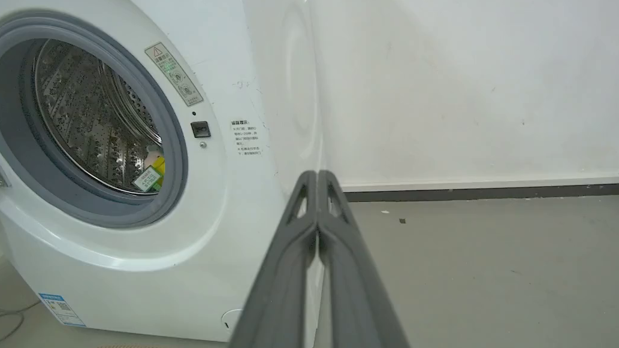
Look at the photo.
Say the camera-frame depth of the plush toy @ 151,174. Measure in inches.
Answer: 24.5 inches
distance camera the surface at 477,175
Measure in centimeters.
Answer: 89.3 centimeters
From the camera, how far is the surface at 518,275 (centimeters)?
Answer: 68.1 centimeters
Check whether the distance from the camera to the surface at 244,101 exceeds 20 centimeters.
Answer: Yes
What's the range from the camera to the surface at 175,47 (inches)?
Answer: 12.6 inches
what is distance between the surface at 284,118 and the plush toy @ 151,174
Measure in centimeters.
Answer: 36.5 centimeters
